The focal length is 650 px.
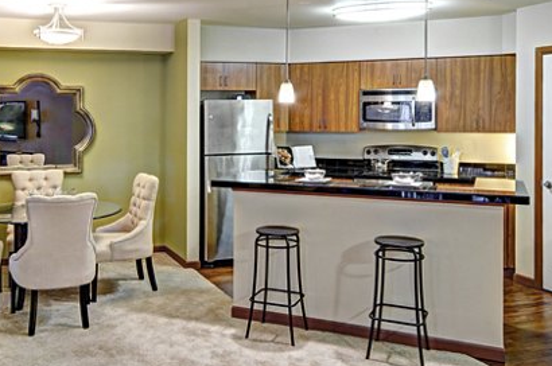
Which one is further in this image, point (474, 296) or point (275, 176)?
point (275, 176)

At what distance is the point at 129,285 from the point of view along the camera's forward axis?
5581mm

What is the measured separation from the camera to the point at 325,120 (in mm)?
6881

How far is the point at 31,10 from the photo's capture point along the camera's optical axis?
18.1ft

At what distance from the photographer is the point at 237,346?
13.6 ft

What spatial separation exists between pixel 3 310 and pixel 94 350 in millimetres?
1248

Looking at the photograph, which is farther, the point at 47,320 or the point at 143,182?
the point at 143,182

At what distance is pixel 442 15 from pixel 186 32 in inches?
96.0

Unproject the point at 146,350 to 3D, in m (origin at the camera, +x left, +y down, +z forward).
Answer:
(0.81, 1.05, 4.03)

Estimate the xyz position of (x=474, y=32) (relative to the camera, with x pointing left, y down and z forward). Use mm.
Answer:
(-1906, -1446, 6313)

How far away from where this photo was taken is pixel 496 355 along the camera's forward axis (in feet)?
13.1

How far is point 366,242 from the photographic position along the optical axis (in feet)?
14.2

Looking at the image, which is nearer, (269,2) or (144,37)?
(269,2)

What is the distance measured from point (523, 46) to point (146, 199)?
11.8 ft

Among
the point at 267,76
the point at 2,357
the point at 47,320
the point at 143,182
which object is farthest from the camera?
the point at 267,76

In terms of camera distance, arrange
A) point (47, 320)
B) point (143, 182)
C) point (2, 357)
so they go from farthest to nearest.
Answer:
point (143, 182), point (47, 320), point (2, 357)

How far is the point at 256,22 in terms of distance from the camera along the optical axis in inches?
251

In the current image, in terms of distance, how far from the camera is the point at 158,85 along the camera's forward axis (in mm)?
6987

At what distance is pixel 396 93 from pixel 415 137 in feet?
1.96

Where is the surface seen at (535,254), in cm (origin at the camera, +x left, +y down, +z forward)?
(-225, 63, 581)

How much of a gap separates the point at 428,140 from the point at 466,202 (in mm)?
2991

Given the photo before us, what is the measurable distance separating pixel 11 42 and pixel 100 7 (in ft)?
3.80

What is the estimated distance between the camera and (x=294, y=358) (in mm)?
3948
